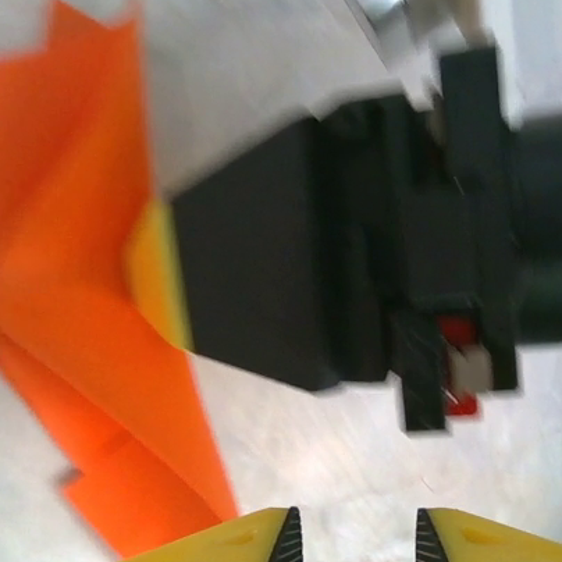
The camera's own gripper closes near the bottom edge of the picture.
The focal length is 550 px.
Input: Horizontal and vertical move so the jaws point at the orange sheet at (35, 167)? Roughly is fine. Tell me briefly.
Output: The move is 0.08 m left and 0.05 m up.
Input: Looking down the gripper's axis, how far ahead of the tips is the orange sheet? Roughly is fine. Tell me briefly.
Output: 0.07 m along the approach axis.
